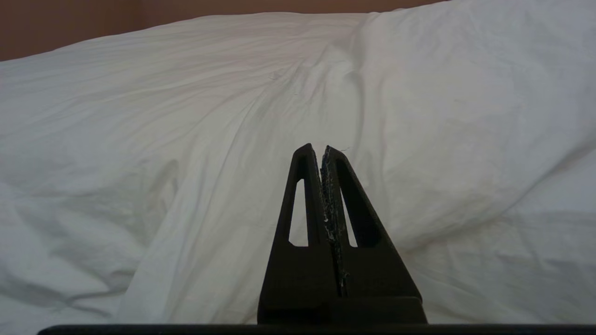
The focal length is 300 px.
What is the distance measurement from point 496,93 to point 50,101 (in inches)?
26.74

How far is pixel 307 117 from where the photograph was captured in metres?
0.355

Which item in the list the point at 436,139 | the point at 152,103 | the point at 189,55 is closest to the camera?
the point at 436,139

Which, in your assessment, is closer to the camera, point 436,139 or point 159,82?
point 436,139

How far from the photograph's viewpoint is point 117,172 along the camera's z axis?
0.377 m

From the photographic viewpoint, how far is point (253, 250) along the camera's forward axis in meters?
0.317

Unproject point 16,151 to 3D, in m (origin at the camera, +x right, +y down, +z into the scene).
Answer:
(-0.392, -0.023, 0.411)

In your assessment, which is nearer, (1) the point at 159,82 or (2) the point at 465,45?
(2) the point at 465,45

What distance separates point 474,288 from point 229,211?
323 mm

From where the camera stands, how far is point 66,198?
37.5cm

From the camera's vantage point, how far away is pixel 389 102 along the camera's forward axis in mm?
345

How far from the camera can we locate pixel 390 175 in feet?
1.016

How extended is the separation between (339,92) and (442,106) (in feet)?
0.394

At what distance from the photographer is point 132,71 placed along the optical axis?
0.648m

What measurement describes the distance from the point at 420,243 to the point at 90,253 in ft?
1.294

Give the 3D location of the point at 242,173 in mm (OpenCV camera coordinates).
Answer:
(-65, 6, 346)

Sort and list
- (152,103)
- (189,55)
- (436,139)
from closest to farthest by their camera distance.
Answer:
(436,139)
(152,103)
(189,55)

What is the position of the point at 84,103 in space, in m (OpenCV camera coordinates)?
(-0.361, -0.110, 0.499)

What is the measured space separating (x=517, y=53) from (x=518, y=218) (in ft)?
0.693

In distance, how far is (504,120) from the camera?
0.326 metres

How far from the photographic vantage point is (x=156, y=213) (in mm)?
367

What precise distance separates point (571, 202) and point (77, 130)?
65.0cm
